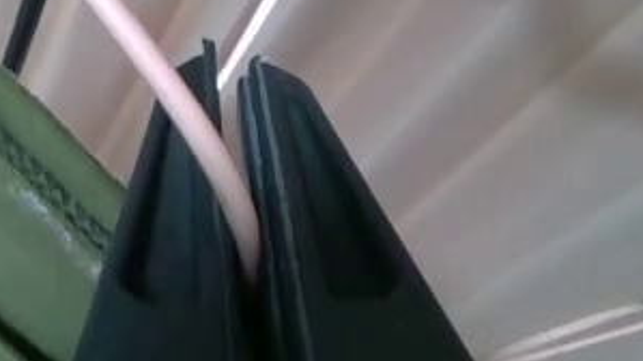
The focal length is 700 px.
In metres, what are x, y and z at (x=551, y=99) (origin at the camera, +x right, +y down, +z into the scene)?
(0.201, -0.074, 0.667)

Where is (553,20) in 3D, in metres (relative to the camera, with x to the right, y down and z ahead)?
(0.192, -0.137, 0.623)

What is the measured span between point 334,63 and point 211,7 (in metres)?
0.150

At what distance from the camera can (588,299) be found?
77.9cm

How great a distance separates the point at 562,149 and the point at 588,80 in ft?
0.259

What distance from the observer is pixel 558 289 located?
2.594ft

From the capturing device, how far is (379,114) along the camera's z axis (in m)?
0.758

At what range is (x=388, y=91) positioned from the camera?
73.7 cm

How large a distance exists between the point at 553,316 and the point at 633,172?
0.658ft

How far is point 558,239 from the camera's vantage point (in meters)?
0.759

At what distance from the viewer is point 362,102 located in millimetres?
760

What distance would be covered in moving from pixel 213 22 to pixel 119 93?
242 millimetres

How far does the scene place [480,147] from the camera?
73.0 cm

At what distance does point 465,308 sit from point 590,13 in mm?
391

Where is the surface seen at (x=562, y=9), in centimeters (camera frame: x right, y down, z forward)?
(19.6, -14.4, 61.6)

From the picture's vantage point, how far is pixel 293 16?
2.384 feet

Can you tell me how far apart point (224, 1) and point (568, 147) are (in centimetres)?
36.8

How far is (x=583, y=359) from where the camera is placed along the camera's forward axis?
0.829 m
